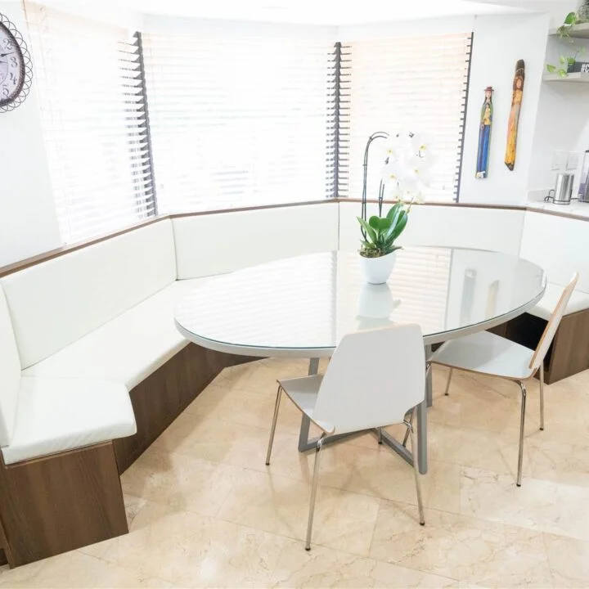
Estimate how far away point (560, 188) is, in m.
3.46
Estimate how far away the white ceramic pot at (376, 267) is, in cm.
230.7
